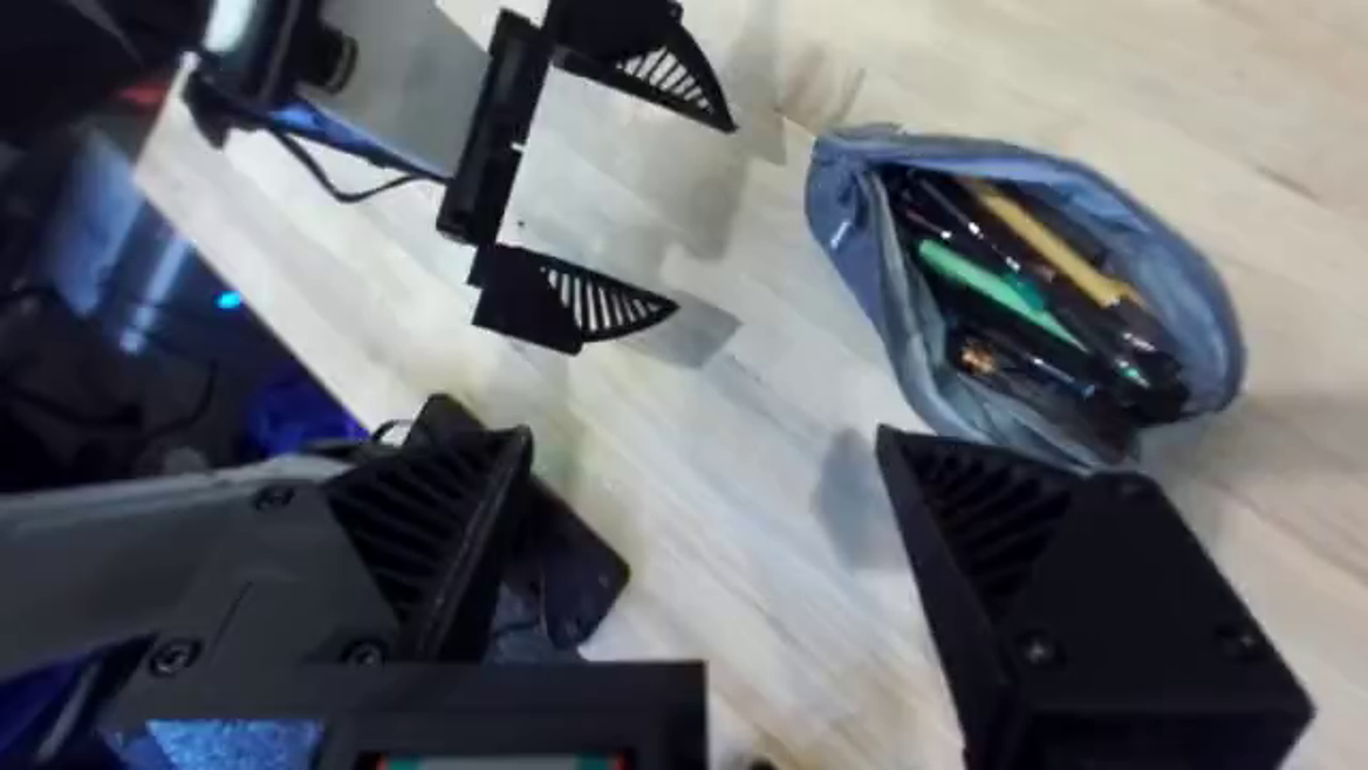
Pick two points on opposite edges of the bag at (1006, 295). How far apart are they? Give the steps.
True span ≈ 19.6 cm
Opposite edges: (826, 250), (1245, 355)
Apparent span = √((1245 - 826)² + (355 - 250)²) = 432 px
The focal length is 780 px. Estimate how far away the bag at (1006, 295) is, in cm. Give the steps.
Depth = focal length × true span / apparent span = 780 × 19.6 / 432 = 35.4 cm
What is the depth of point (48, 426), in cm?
218.5
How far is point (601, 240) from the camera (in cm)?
52.6
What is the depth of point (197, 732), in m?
0.10
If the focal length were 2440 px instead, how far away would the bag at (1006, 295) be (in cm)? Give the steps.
Depth = focal length × true span / apparent span = 2440 × 19.6 / 432 = 110.7 cm
